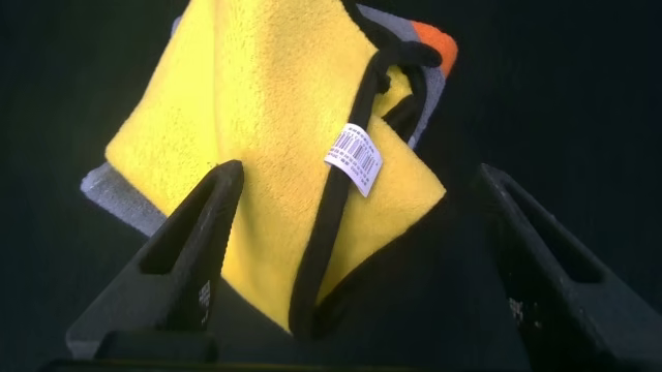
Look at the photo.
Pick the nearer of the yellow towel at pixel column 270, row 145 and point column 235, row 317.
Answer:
yellow towel at pixel column 270, row 145
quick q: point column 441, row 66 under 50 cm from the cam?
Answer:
yes
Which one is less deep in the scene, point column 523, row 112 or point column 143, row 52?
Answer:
point column 143, row 52
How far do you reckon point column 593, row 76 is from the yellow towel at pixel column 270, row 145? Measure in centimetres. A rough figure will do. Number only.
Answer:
30
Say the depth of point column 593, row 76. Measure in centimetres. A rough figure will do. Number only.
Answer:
28
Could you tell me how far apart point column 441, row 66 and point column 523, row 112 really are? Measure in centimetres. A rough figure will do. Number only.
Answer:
10
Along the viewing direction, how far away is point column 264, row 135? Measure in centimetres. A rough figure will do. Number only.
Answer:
14
